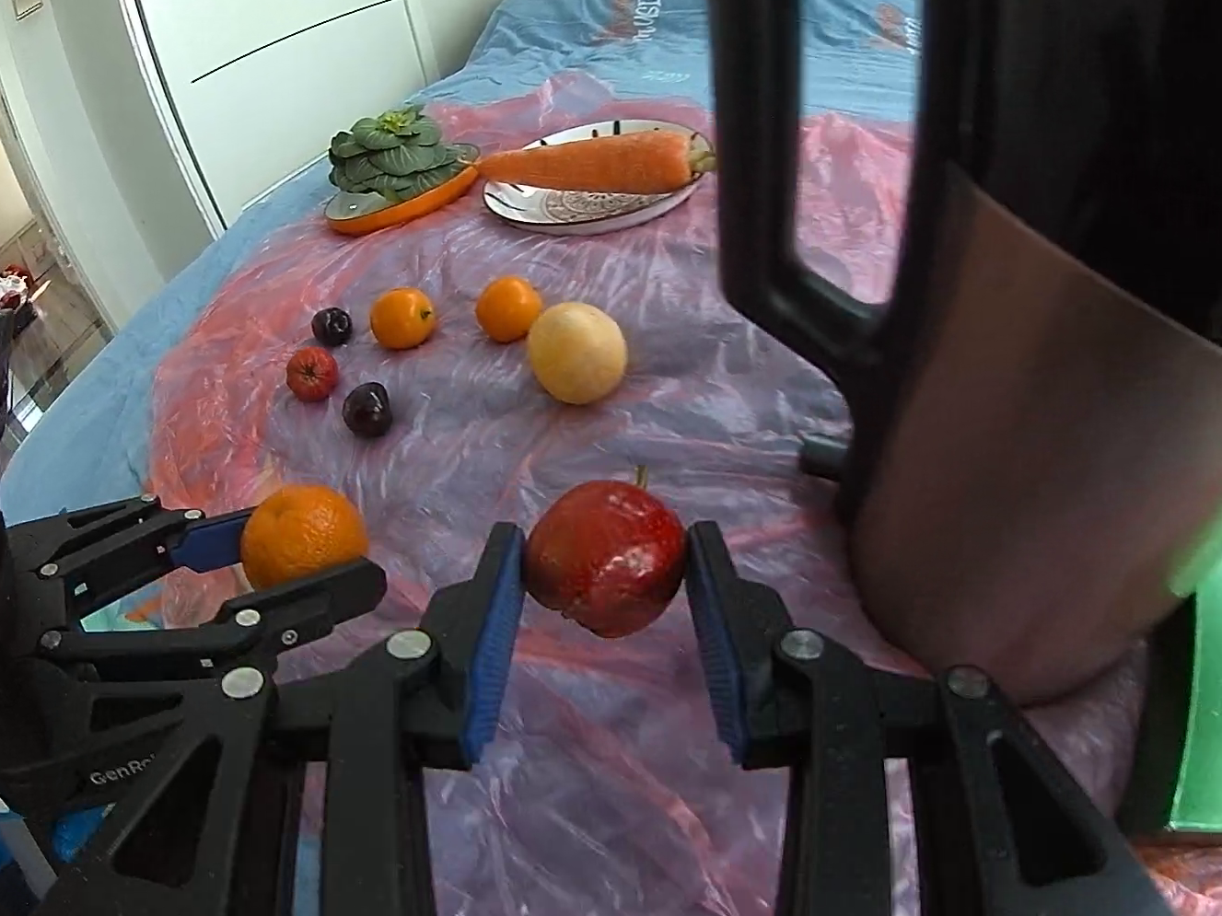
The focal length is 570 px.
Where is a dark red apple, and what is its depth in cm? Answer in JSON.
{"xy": [607, 550], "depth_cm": 10.4}
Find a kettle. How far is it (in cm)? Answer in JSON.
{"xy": [1034, 324], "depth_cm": 8.6}
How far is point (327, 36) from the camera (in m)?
0.994
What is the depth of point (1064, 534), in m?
0.094
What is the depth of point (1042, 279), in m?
0.081
